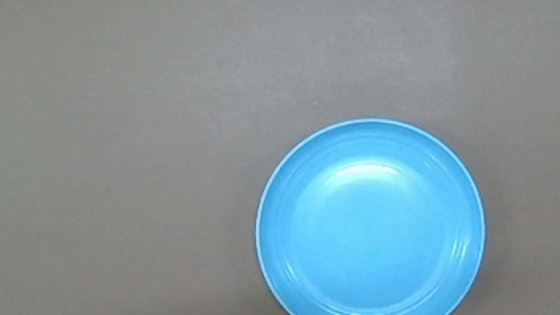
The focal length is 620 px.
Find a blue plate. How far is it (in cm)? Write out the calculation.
Position in the image: (371, 231)
Endpoints: (255, 233), (486, 233)
Size in the image = 486 - 255 = 231 px
Actual size ≈ 19.8 cm
Distance = focal length * actual size / size in the image = 620 * 19.8 / 231 = 53.1 cm
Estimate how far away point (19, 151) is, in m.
0.548
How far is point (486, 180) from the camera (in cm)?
54.8
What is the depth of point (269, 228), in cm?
53.7
